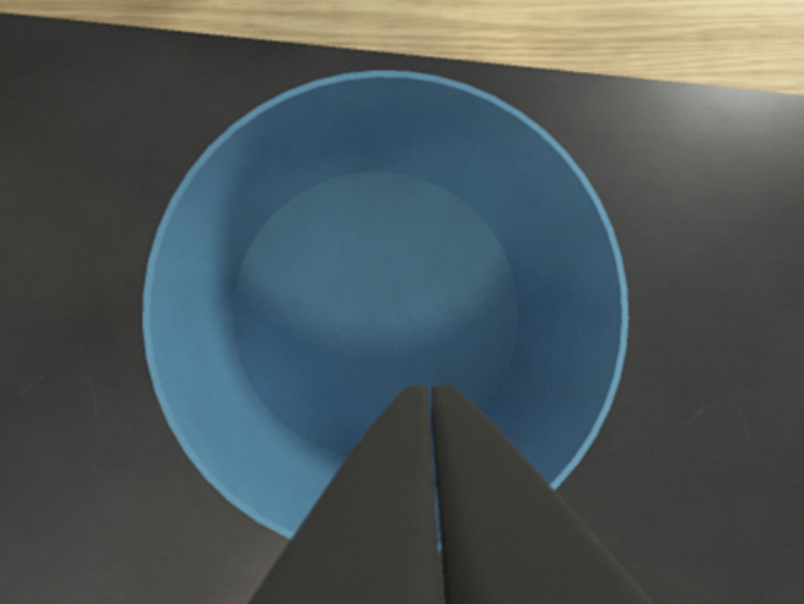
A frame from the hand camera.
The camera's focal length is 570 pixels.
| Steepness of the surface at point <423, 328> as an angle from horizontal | 0 degrees |
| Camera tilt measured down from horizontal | 84 degrees |
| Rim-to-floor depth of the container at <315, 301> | 8 cm |
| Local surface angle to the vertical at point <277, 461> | 5 degrees |
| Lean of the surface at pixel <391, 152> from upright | 6 degrees |
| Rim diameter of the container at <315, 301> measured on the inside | 12 cm |
